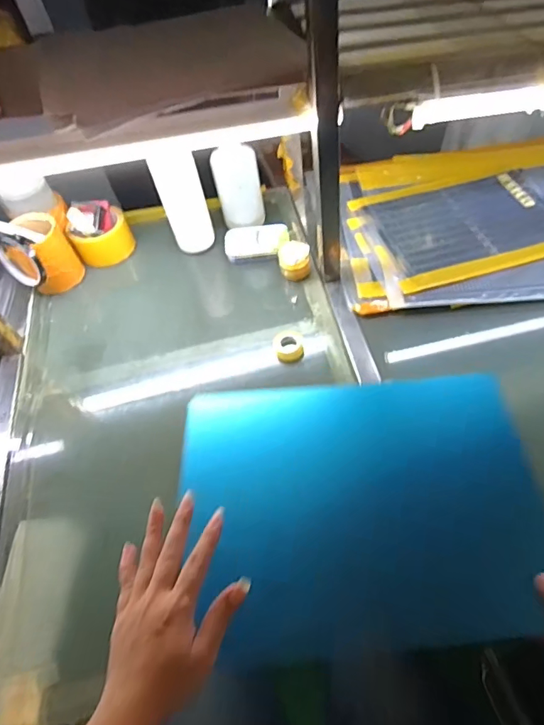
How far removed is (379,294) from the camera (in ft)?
2.403

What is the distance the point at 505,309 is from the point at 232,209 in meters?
0.501

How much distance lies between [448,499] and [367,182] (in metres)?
0.636

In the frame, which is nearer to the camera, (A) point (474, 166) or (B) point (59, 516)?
(B) point (59, 516)

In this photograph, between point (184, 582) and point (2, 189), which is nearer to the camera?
point (184, 582)

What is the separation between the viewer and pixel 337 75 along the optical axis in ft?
1.657

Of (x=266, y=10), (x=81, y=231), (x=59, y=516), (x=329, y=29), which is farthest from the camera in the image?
(x=81, y=231)

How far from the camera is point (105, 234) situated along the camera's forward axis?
81.3cm

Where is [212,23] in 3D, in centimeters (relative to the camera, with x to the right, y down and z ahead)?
(-8.2, -49.0, 66.8)

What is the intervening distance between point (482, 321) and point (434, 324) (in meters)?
0.079

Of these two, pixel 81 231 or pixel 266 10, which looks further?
pixel 81 231

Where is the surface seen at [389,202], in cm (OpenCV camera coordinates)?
(22.6, -30.5, 85.0)

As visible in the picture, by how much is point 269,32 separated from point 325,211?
29.8 cm

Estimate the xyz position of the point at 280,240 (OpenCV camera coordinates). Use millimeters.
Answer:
(19, -217, 816)

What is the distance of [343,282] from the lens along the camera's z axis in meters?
0.750

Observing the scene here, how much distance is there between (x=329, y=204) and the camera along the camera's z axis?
2.083 ft

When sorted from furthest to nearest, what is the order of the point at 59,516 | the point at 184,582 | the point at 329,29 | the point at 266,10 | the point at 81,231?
the point at 81,231 > the point at 266,10 > the point at 59,516 > the point at 329,29 > the point at 184,582

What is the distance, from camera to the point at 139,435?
65.7 cm

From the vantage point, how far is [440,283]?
702mm

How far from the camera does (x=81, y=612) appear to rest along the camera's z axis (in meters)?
0.548

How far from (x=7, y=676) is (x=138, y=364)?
38.0cm

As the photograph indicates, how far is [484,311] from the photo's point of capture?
725 millimetres

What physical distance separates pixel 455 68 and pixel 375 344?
1.796 ft
